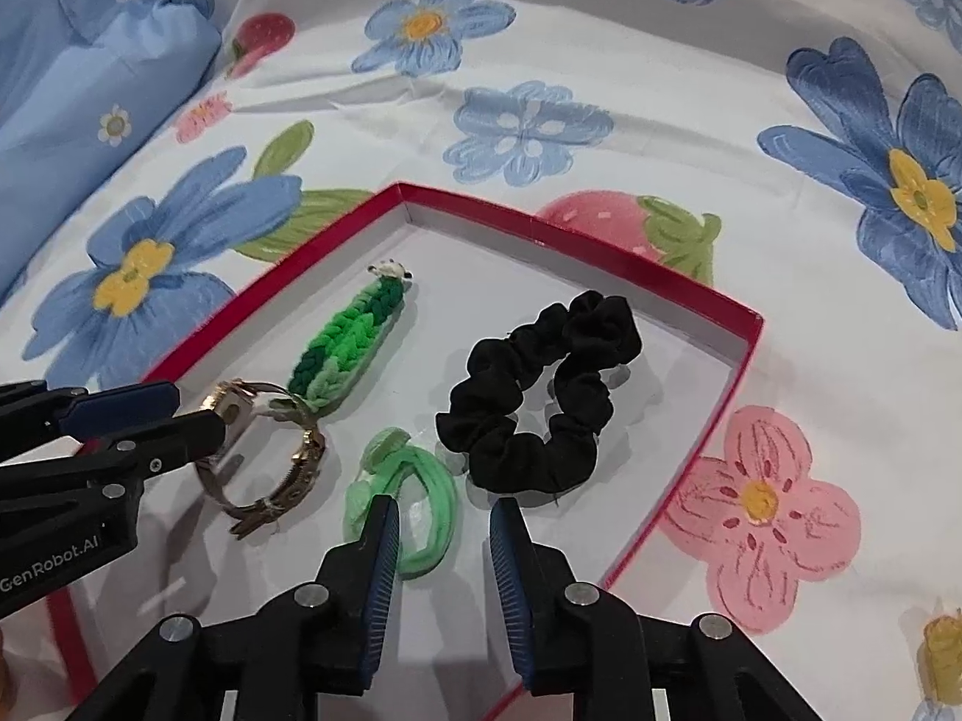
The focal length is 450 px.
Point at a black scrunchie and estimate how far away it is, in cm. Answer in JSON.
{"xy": [598, 337], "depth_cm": 14.9}
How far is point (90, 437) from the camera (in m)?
0.145
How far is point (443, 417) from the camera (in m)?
0.157
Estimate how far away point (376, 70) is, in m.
0.312
